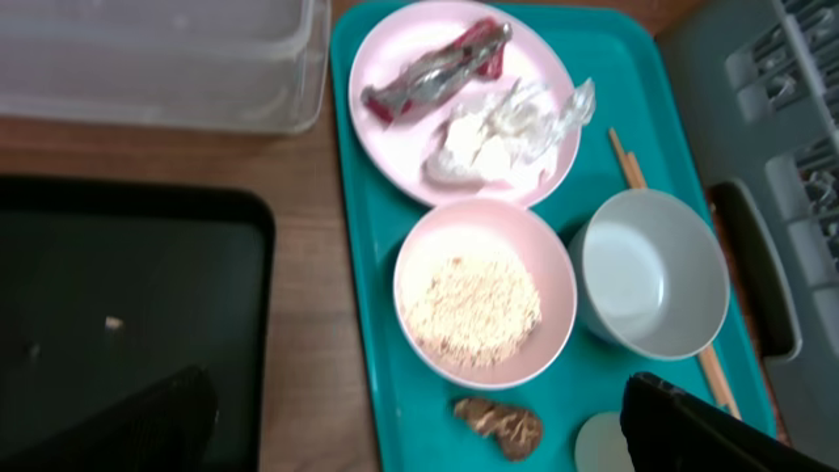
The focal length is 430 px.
the 3d offset from hand to the brown food scrap @ (500, 420) in hand frame
(Unit: meters) Format: JSON Positive means left and up and forward. -> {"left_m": -0.050, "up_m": -0.146, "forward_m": 0.117}
my fingertips and the pale pink dish @ (426, 24): how far apart, in meters? Format: JSON -> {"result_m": 0.330}
whats the distance to the black tray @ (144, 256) from the gripper fingers
(Unit: meters) Format: JSON -> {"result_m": 0.248}
